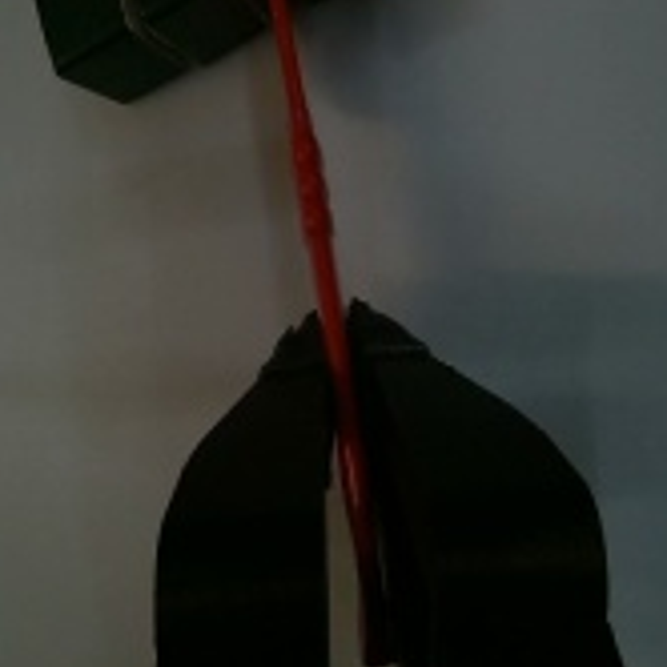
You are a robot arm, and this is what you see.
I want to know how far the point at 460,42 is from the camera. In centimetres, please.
Seen from the camera, the point at 460,42 lies at a depth of 15.9 centimetres.
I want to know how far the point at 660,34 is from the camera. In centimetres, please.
Seen from the camera, the point at 660,34 lies at a depth of 15.2 centimetres.
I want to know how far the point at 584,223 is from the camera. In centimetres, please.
Seen from the camera, the point at 584,223 lies at a depth of 15.8 centimetres.
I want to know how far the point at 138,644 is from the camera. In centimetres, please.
Seen from the camera, the point at 138,644 lies at a depth of 18.8 centimetres.
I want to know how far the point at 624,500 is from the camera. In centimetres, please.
Seen from the camera, the point at 624,500 lies at a depth of 16.2 centimetres.
